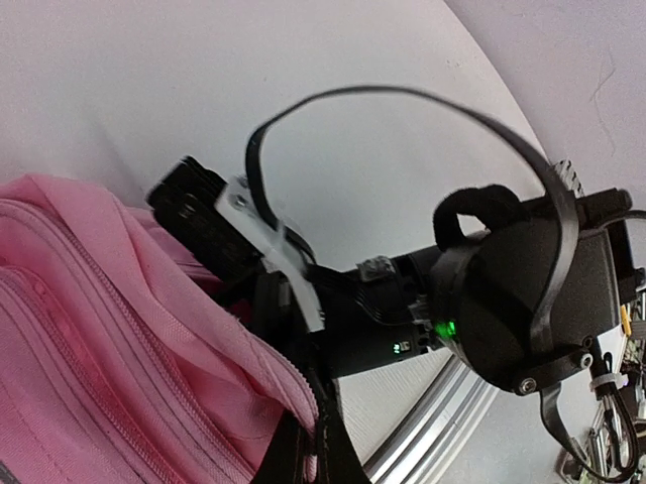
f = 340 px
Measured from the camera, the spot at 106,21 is 264 millimetres away.
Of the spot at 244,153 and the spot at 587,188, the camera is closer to the spot at 244,153.
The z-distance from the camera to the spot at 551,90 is 526 millimetres.
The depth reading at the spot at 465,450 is 341 millimetres.
